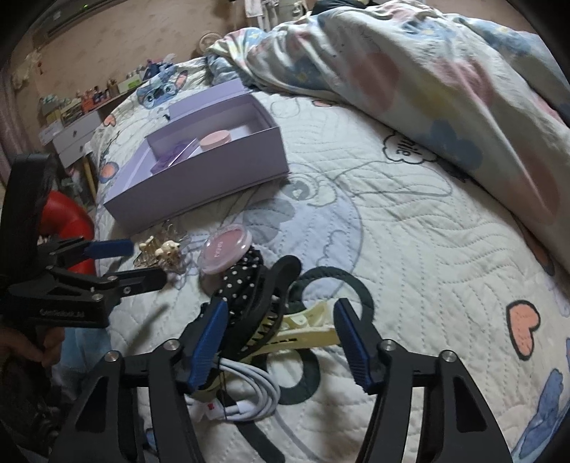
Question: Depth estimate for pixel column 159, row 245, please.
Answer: 17.5 centimeters

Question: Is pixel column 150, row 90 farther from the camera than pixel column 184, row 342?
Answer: yes

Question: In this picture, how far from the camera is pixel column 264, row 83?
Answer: 52.0 centimeters

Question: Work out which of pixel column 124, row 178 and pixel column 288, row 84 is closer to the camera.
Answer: pixel column 124, row 178

